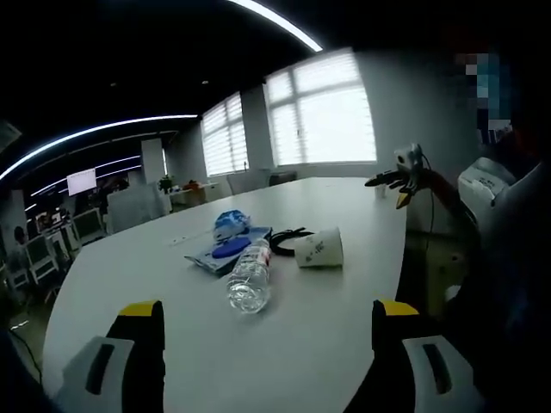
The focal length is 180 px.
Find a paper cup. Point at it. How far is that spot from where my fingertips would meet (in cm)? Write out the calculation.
Where the fingertips would meet: pixel (268, 288), depth: about 12.4 cm
Paper cup: pixel (318, 249), depth: about 30.3 cm
Ahead = object depth - fingertip depth = 30.3 - 12.4 = 17.9 cm
Right of the fingertips: about 8.3 cm
Down from the fingertips: about 0.3 cm
Distance = sqrt(ahead^2 + right^2 + down^2) = sqrt(17.9^2 + 8.3^2 + 0.3^2) = 19.7 cm
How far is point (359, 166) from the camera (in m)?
2.171
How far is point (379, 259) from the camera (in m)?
0.316
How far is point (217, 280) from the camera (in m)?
0.335
